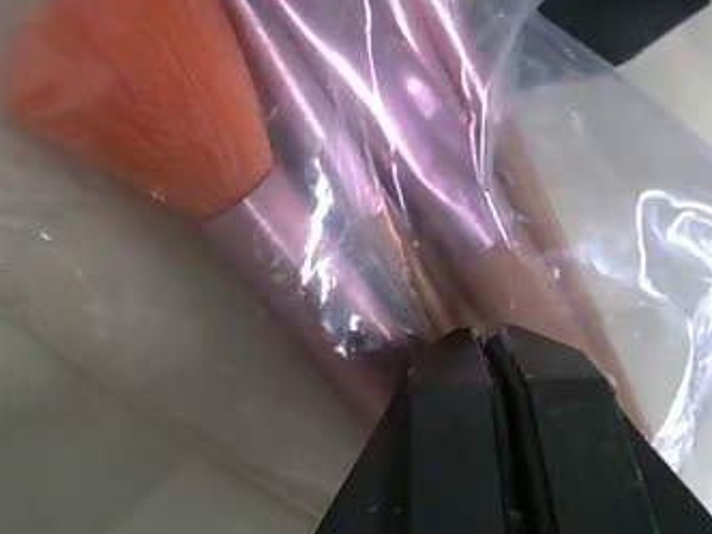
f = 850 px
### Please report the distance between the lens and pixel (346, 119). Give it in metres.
0.094 metres

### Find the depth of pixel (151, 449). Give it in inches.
3.6 inches

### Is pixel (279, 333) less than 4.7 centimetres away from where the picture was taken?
No

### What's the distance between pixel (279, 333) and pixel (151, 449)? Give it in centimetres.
1.8 centimetres

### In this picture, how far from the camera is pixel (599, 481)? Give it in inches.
2.5 inches

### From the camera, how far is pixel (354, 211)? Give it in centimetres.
9.4 centimetres

